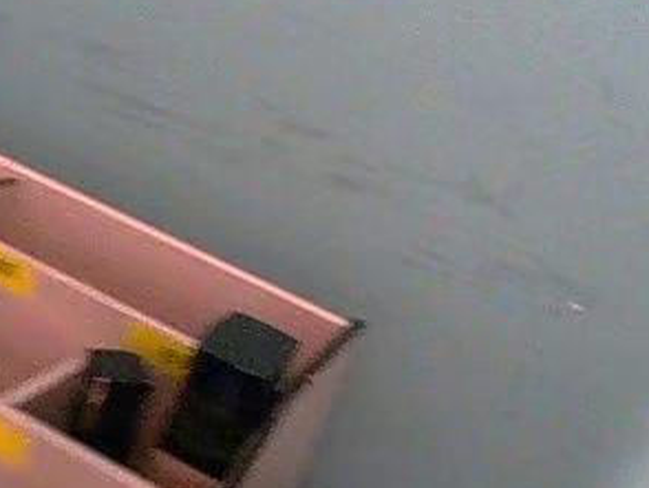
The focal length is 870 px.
Seen from the camera, the spot at pixel column 453, row 308 lies at a depth of 0.426 meters.
The estimated depth of the spot at pixel column 486, row 182 from the camera is 0.408 meters.
The camera depth at the spot at pixel column 29, row 177 is 0.373 meters.
The z-distance from the camera to the spot at pixel column 274, row 455 is 0.280 meters.
As for the spot at pixel column 36, row 122 and the spot at pixel column 40, row 391, the farther away is the spot at pixel column 36, row 122.
Measured point to point, the spot at pixel column 29, row 177 and the spot at pixel column 40, row 391 are 0.119 meters apart.
distance from the spot at pixel column 36, row 122 to the spot at pixel column 632, row 272 is roughly 0.307 meters
The depth of the spot at pixel column 632, row 272 is 0.400 meters.
